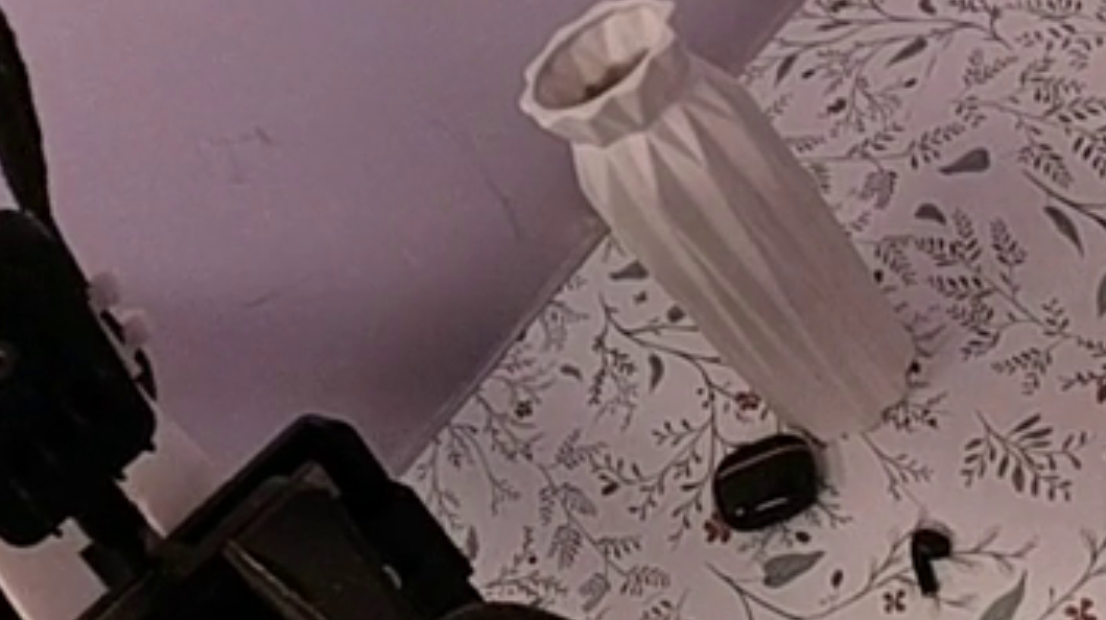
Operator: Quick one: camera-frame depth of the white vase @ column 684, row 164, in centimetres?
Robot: 40.3
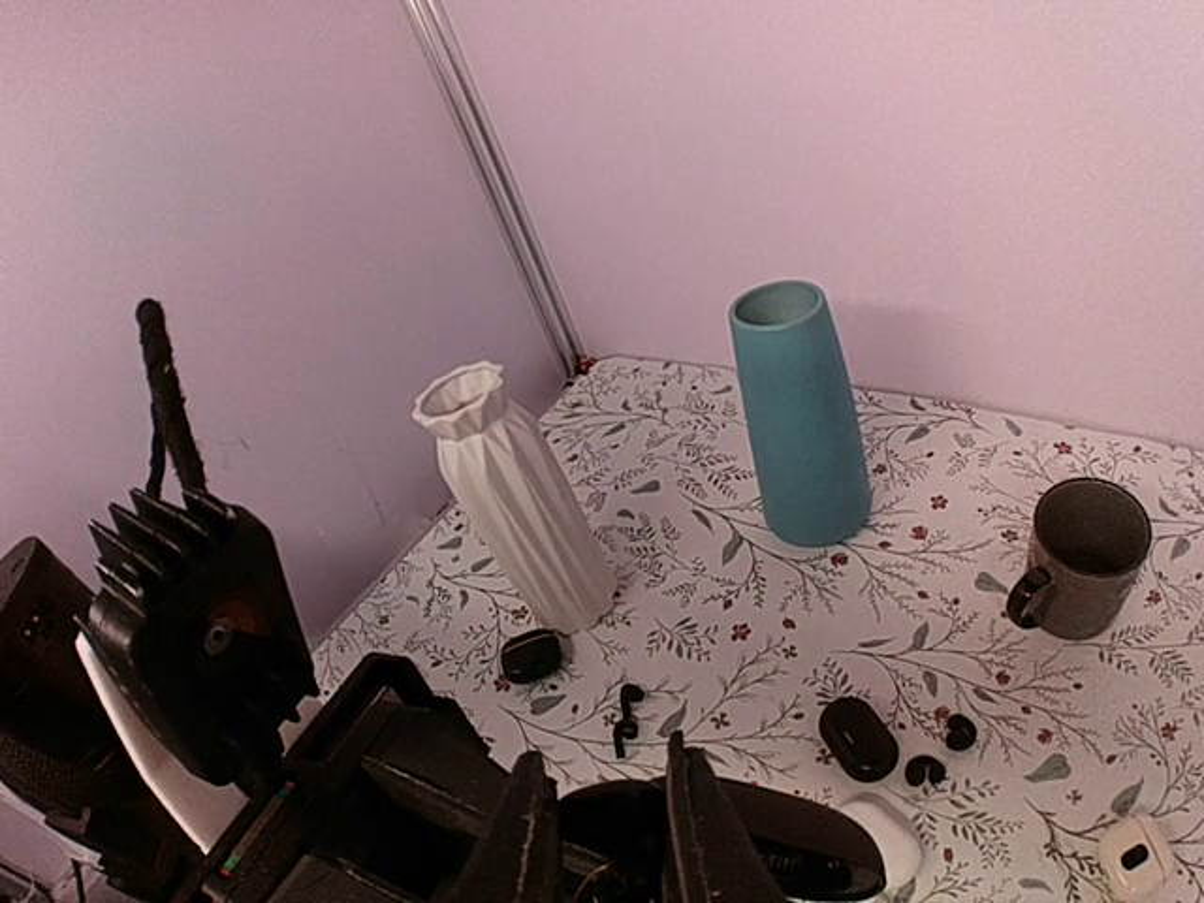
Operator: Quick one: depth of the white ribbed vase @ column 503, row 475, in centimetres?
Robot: 44.2
